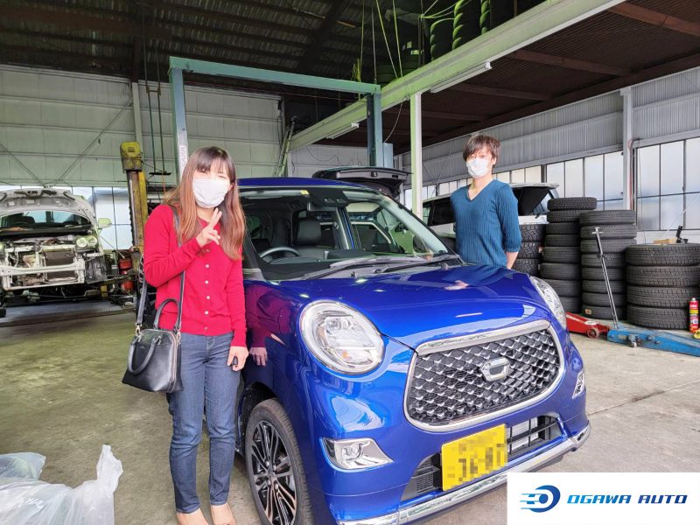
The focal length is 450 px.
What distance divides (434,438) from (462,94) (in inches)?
419

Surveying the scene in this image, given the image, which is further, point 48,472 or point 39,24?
point 39,24

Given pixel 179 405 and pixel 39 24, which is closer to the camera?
pixel 179 405

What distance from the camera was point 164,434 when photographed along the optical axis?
2.87 m

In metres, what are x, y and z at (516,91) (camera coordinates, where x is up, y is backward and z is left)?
(4.03, -10.63, -3.93)

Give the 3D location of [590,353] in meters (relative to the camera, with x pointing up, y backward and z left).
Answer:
(-0.86, -4.30, -2.29)

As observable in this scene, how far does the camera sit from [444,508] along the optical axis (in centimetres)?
144

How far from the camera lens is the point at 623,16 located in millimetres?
6980

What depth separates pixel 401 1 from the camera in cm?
1161

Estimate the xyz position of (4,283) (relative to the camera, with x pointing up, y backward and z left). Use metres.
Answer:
(-0.31, -6.78, 5.19)

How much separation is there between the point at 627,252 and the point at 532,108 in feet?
26.4

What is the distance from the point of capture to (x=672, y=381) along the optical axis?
136 inches

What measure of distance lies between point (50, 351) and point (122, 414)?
2717 mm

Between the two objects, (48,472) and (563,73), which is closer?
(48,472)

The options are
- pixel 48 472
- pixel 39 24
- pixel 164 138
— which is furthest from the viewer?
pixel 164 138

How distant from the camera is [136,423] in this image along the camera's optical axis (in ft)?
10.1

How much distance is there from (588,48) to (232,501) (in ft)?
30.7

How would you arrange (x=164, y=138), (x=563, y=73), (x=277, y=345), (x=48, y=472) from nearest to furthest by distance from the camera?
(x=277, y=345) < (x=48, y=472) < (x=563, y=73) < (x=164, y=138)

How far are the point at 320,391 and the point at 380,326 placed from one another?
0.28 meters

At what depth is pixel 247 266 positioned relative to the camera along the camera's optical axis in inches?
81.1

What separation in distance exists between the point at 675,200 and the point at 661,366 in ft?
31.7

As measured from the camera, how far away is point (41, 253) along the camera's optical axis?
697cm

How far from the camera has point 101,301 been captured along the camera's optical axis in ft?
32.4
